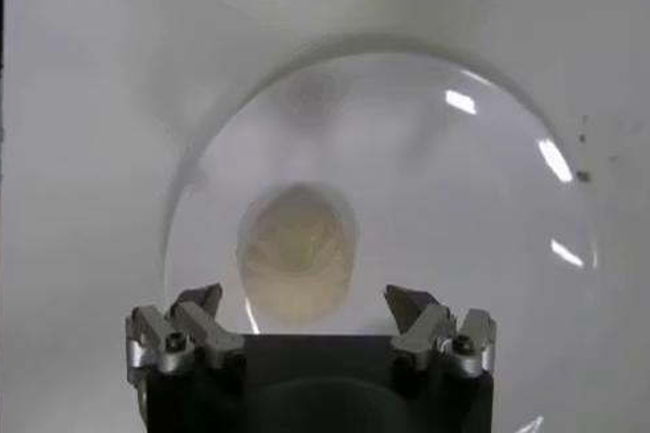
(1) What's the baozi's width?
Solution: 79 mm
(2) Camera-to-plate range?
Solution: 332 mm
(3) What's the distance to the baozi from the camera position?
Solution: 279 mm
(4) How far does the baozi near [295, 256] sit from the plate near [491, 199]?
Solution: 164 mm
